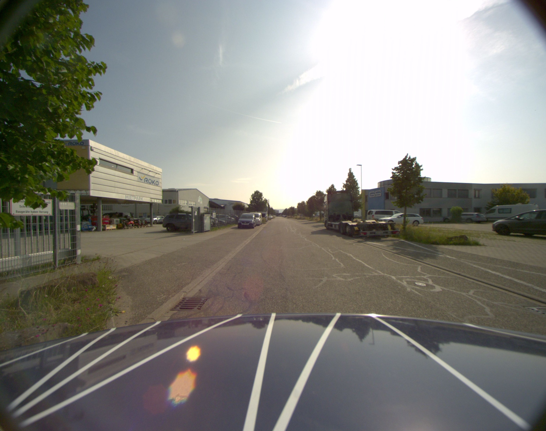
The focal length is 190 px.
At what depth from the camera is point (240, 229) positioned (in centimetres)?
1986

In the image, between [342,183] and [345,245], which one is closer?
[345,245]

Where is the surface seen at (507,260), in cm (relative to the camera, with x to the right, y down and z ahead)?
(791, 145, 651)

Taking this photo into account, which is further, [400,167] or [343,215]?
[343,215]

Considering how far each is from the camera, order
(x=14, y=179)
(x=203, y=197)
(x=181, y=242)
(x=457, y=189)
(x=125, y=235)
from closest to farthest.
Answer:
(x=14, y=179), (x=181, y=242), (x=125, y=235), (x=457, y=189), (x=203, y=197)

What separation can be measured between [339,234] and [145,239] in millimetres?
14109

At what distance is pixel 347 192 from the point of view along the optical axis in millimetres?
19030

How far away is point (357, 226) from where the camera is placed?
38.6 feet

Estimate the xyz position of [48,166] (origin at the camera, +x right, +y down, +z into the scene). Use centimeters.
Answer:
(-201, -46, 171)

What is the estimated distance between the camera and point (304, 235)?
49.2 feet

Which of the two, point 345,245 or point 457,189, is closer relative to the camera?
point 345,245

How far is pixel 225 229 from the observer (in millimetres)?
19791

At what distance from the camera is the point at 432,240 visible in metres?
9.78

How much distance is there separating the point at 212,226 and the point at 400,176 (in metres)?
15.3

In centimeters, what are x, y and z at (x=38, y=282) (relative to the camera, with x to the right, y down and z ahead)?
(-572, 157, 466)

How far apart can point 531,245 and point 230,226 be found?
22427 mm

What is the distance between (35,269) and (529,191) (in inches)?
2413

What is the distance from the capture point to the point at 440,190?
3311 cm

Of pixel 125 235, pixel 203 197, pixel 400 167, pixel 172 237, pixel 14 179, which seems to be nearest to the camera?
pixel 14 179

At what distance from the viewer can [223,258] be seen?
297 inches

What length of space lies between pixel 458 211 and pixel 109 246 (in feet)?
125

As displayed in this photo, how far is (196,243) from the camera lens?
429 inches

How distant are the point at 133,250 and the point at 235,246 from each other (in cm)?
473
